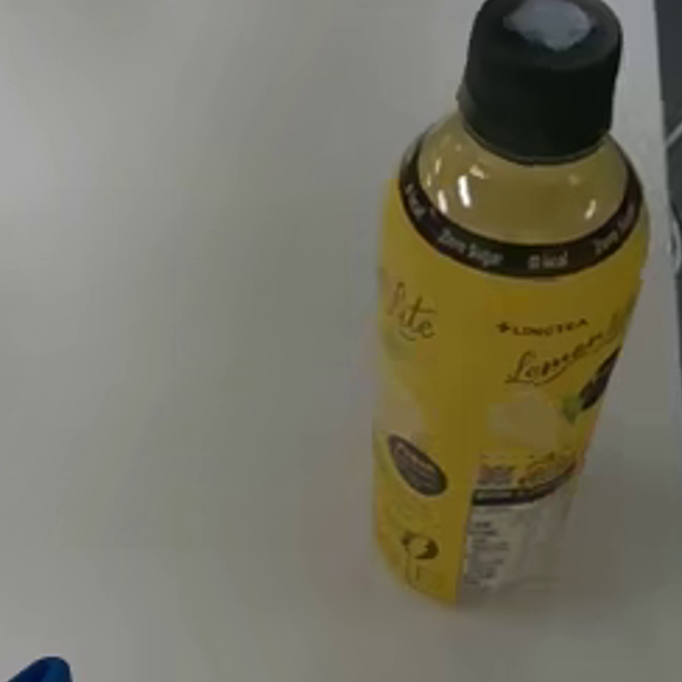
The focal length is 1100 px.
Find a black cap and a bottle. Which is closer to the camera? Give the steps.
Black cap: at (538, 74), depth ≈ 20.7 cm
Bottle: at (515, 252), depth ≈ 23.1 cm
Comparison: 20.7 < 23.1
Answer: black cap
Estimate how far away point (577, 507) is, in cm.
38.9
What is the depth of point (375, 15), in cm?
54.2
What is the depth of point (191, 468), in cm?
38.5
